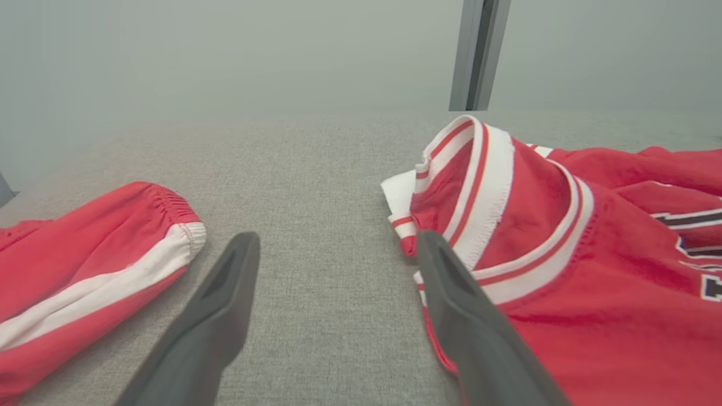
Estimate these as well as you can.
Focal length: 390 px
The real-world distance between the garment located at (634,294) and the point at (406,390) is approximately 4.5 inches.
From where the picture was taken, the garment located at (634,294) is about 7.3 inches away.
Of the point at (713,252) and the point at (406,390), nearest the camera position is the point at (406,390).
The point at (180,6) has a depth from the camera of 24.2 inches.
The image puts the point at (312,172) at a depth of 12.1 inches.
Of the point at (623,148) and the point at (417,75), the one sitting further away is the point at (417,75).
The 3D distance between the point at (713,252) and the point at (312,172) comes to 10.0 inches.
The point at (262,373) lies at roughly 6.8 inches from the camera.
